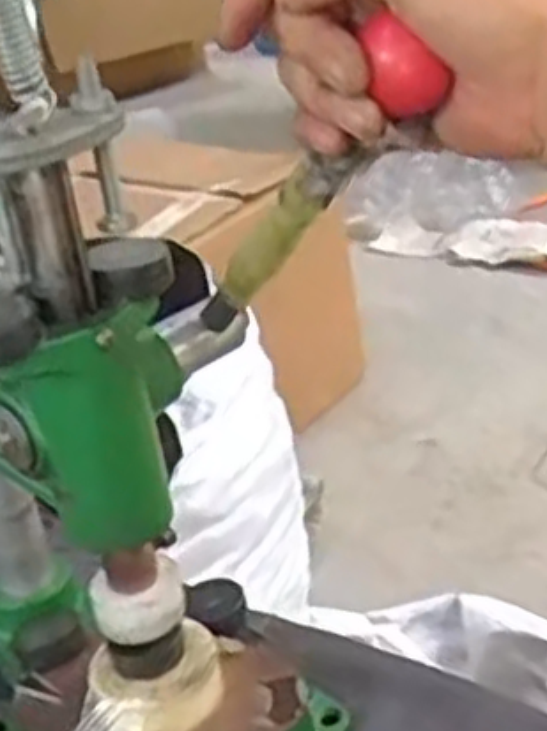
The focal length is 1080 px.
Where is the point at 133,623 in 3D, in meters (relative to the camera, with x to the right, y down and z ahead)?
(-0.058, 0.110, 0.467)

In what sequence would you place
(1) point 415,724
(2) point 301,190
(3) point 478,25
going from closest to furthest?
1. (3) point 478,25
2. (2) point 301,190
3. (1) point 415,724

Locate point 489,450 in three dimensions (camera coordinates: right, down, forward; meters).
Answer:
(0.320, 0.126, 1.577)

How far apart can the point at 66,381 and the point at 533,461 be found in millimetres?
1225

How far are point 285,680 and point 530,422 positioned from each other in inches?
46.43

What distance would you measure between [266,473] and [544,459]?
2.599 feet

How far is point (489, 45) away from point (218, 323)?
0.653 feet

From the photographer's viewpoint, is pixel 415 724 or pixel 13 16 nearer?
pixel 13 16

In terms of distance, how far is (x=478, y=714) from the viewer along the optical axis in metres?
0.51

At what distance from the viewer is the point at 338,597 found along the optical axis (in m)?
1.32

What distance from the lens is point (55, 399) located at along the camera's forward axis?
0.41 m

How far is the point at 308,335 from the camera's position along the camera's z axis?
1.77 meters

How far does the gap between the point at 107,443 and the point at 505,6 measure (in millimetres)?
222

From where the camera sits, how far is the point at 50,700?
0.51 metres

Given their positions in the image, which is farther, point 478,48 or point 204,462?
point 204,462

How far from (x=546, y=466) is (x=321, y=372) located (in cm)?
42.4

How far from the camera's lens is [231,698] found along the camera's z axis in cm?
49.7

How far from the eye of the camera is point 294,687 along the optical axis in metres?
0.50

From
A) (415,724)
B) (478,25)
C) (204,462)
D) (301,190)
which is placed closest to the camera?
(478,25)

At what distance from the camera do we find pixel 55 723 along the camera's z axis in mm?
502

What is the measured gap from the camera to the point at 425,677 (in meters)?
0.53

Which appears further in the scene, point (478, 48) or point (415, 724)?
point (415, 724)

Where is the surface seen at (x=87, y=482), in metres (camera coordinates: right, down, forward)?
(-0.072, 0.046, 0.437)
